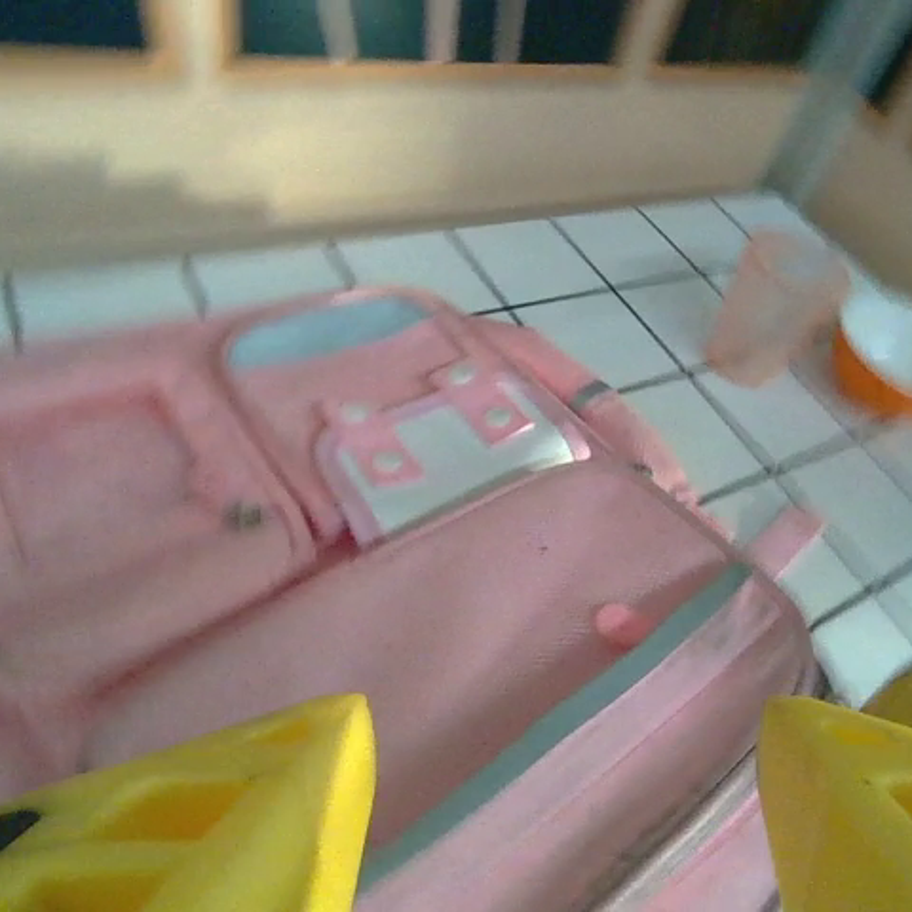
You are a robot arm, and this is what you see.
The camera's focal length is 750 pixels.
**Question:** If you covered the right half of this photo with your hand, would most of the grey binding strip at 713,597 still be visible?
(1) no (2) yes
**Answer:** 1

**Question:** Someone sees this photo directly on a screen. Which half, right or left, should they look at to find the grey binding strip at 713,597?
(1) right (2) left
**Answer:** 1

